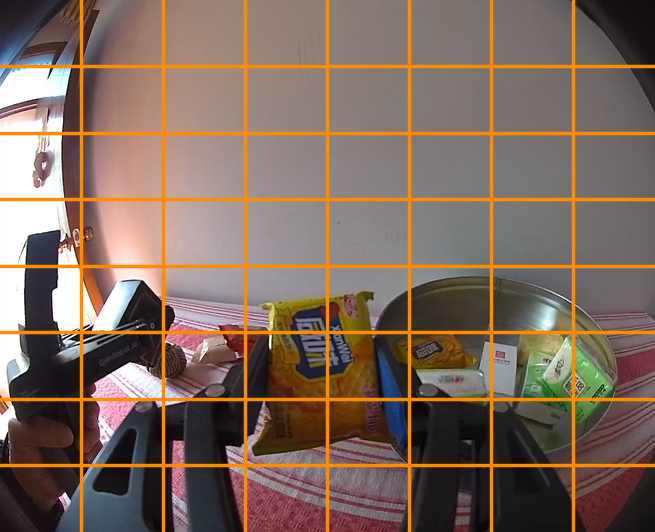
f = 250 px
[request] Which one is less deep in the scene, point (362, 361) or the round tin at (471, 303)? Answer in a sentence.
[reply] Depth-wise, of point (362, 361) and the round tin at (471, 303), the nearer is point (362, 361).
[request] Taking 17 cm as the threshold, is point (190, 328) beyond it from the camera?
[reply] Yes.
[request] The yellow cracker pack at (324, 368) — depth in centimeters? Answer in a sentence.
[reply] In camera coordinates, the yellow cracker pack at (324, 368) has a depth of 10.3 cm.
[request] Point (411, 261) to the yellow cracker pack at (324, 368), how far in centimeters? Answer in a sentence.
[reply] Measured in 3D, the distance from point (411, 261) to the yellow cracker pack at (324, 368) is 26.2 cm.
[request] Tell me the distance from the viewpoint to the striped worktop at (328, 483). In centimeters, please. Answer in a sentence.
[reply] Along the camera's viewing axis, the striped worktop at (328, 483) is 13.7 cm out.
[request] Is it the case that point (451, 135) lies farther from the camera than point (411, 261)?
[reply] No.
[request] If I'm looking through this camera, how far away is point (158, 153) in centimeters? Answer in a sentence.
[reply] The range from the camera to point (158, 153) is 39.1 cm.
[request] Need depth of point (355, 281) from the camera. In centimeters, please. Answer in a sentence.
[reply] The range from the camera to point (355, 281) is 36.8 cm.
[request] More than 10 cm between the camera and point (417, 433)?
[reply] No.
